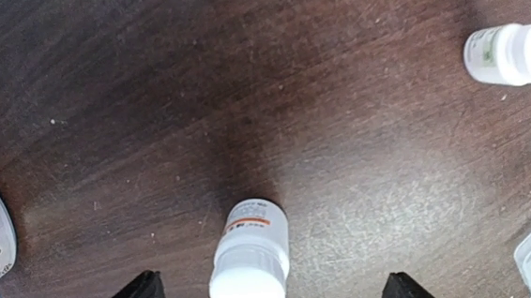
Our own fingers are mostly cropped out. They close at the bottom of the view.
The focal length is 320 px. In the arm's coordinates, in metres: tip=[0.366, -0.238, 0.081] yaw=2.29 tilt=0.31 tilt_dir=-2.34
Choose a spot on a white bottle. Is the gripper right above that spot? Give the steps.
White bottle: at (511, 54)
Spot straight below the gripper: (276, 262)
Offset right in the picture ~ 0.103 m
Offset up in the picture ~ 0.083 m
Picture right, in the arm's axes = (cos(yaw), sin(yaw)) = (cos(2.29), sin(2.29)) = (-0.659, 0.752)
Picture up, in the arm's axes = (-sin(yaw), cos(yaw)) = (-0.752, -0.659)
Move = offset right * picture right + offset up * picture up = 0.103 * (-0.659, 0.752) + 0.083 * (-0.752, -0.659) = (-0.130, 0.023) m
New position = tip + move = (0.366, -0.238) + (-0.130, 0.023) = (0.236, -0.215) m
Distance to move = sqrt((-0.130)**2 + 0.023**2) = 0.132 m
Lined up (within 0.02 m)? 0.132 >= 0.02, so no
